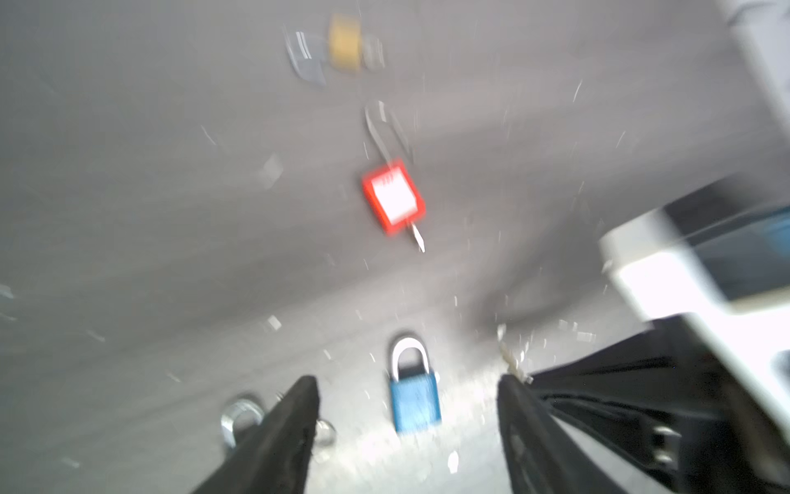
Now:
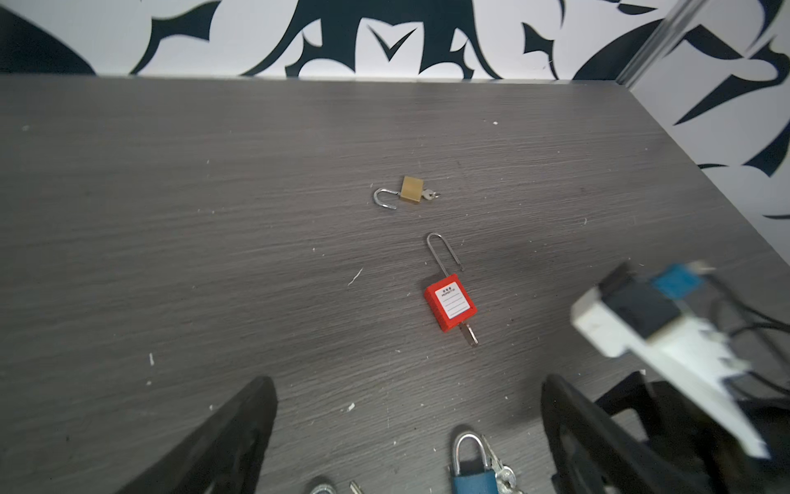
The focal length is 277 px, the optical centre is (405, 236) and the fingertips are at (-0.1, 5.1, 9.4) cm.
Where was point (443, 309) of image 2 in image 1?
[383, 208]
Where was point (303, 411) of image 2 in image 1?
[219, 331]
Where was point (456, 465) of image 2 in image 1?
[395, 369]
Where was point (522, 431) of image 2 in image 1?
[470, 332]
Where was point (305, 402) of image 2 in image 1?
[220, 322]
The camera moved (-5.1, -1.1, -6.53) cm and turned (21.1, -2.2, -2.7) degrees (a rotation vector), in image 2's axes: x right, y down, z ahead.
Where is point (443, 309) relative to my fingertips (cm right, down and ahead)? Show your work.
Same point in image 1: (383, 208)
Lens distortion: small
Without the rotation = (383, 208) rotated by (-21.1, 2.2, 2.7) degrees = (392, 311)
Shift in x = 392 - 443 = -51 px
Pixels from centre = 392 - 405 = -13 px
Depth = (focal length · move right - pixels from centre · move ahead) / shift = (277 · (-5.1) - (-13) · (-6.53)) / (-51) = (-1412.7 - 84.89) / (-51) = -1497.59 / (-51) = 29.4 cm
Right of the camera ≈ 4.0 cm
Down from the camera ≈ 7.3 cm
Offset = (right, down, depth) - fingertips = (4.0, 7.3, 29.4) - (-0.1, 5.1, 9.4) = (4.1, 2.2, 20.0) cm
Between the fingers? no
